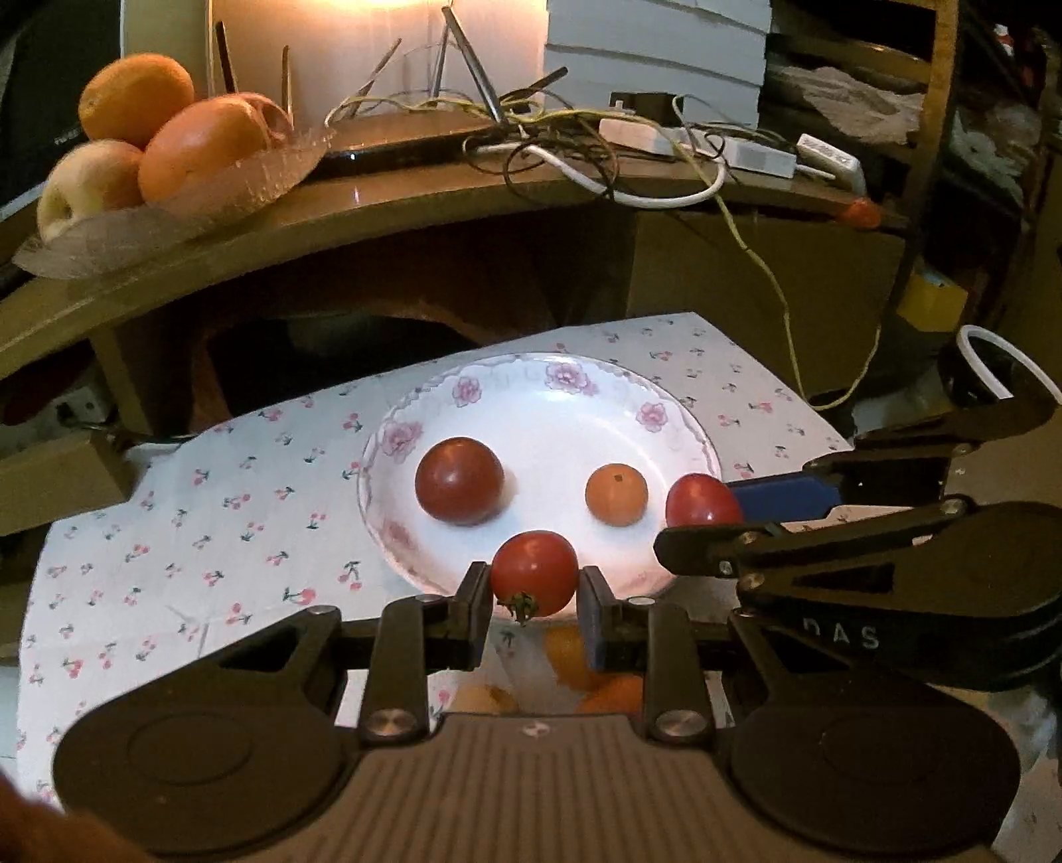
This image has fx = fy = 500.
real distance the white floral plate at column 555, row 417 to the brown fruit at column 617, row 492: 8.3 centimeters
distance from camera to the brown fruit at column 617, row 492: 23.9 centimeters
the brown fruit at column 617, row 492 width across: 3.2 centimeters
